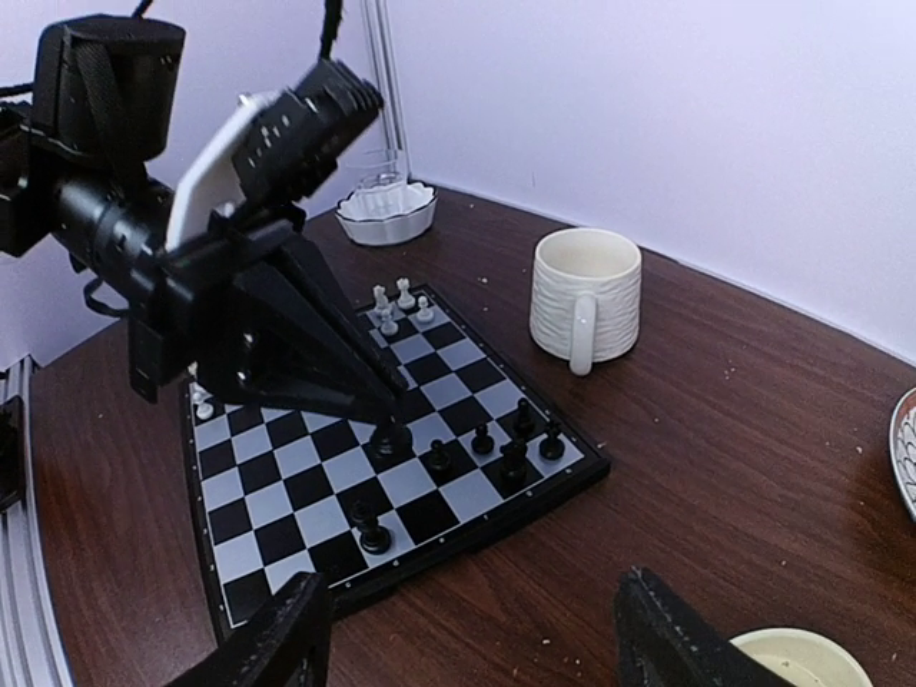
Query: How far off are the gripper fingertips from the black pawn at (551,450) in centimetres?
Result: 23.5 centimeters from the fingertips.
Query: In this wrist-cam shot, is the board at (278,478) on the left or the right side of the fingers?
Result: My answer: left.
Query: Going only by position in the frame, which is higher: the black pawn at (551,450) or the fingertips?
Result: The black pawn at (551,450) is higher in the frame.
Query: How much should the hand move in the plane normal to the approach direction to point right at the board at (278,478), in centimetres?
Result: You'd move 13.7 centimeters to the left and 13.5 centimeters down.
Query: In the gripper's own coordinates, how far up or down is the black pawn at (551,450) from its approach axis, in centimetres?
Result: It's 10.9 centimeters down in the gripper's frame.
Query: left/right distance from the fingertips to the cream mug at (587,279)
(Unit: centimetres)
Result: Something like 9.2 centimeters to the right.
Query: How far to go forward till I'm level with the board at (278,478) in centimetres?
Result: The board at (278,478): 19.3 centimeters.
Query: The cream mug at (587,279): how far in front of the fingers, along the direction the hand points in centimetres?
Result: Looks like 29.0 centimeters.
